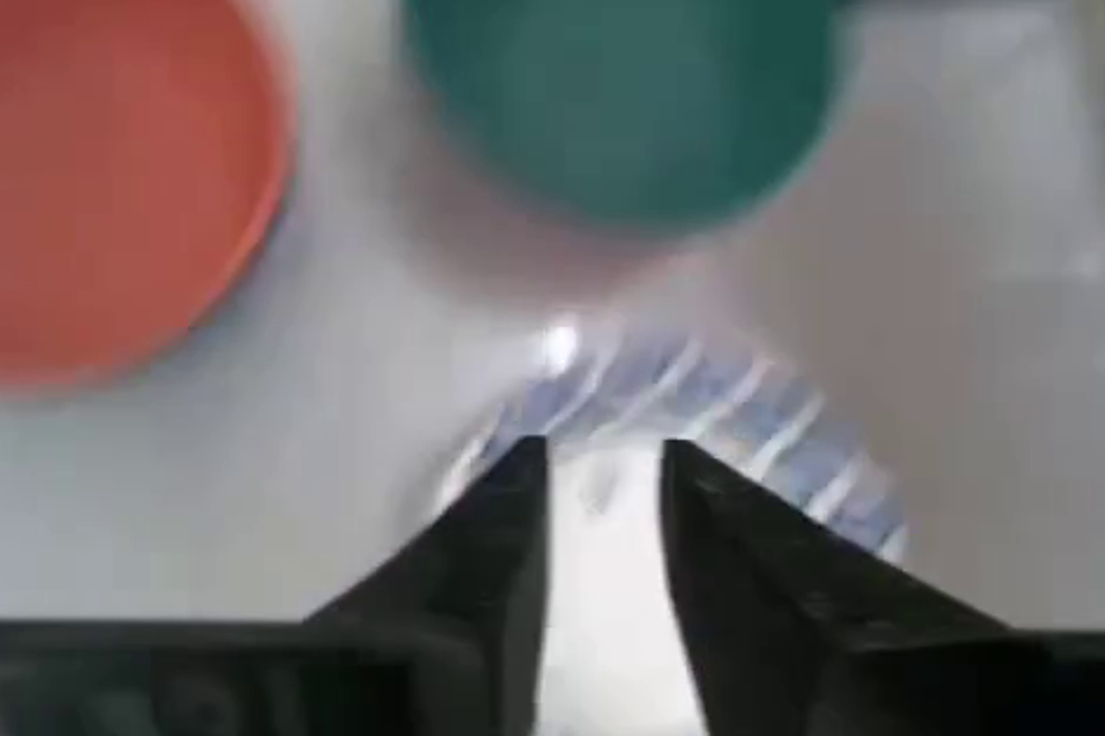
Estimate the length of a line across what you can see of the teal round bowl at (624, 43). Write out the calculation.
Actual size ~ 13.5 cm
Edge pixels: (422, 74), (838, 74)
Apparent size = 838 - 422 = 416 px
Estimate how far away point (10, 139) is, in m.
0.248
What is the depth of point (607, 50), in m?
0.294
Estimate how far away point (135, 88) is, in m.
0.257
